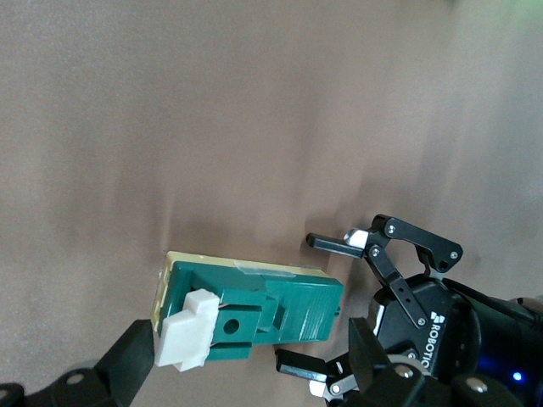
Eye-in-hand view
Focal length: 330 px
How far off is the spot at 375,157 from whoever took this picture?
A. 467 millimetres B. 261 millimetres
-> B
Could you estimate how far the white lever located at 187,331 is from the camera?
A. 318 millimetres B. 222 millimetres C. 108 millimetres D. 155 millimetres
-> D
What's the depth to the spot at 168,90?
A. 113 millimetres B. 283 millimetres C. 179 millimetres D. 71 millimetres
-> C
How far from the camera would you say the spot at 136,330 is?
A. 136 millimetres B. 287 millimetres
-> A
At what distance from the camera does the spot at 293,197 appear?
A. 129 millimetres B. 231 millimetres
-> B
